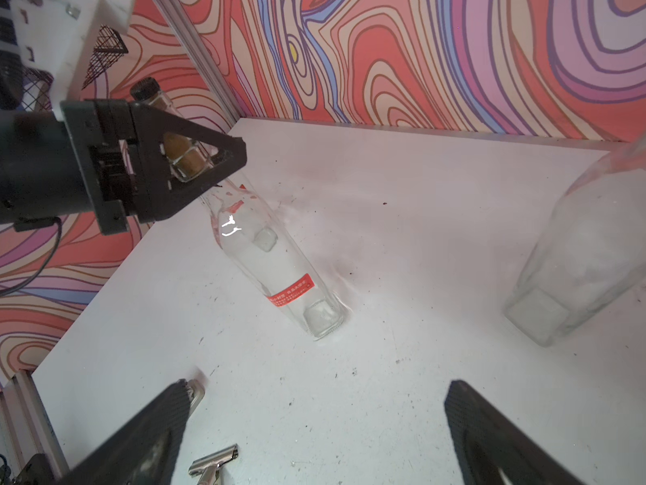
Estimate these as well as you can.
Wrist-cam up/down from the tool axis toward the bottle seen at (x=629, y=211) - up
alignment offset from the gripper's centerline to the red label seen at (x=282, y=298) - left by 42 mm; down by 96 mm
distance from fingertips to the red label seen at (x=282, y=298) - 204 mm
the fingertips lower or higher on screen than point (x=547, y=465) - higher
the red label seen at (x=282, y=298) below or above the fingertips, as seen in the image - above
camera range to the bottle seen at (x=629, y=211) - 141 mm
